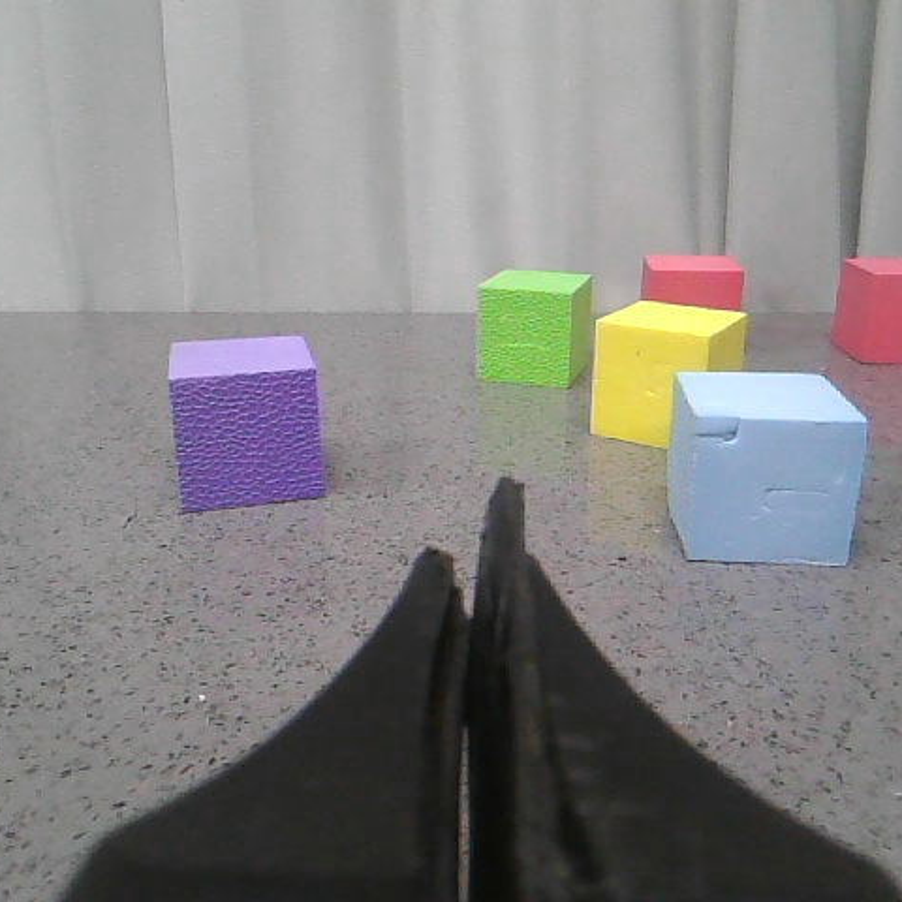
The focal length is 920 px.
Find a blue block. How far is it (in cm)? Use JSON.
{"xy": [767, 451], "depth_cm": 34.0}
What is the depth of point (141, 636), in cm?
30.6
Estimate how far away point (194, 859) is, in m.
0.055
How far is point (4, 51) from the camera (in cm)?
69.9
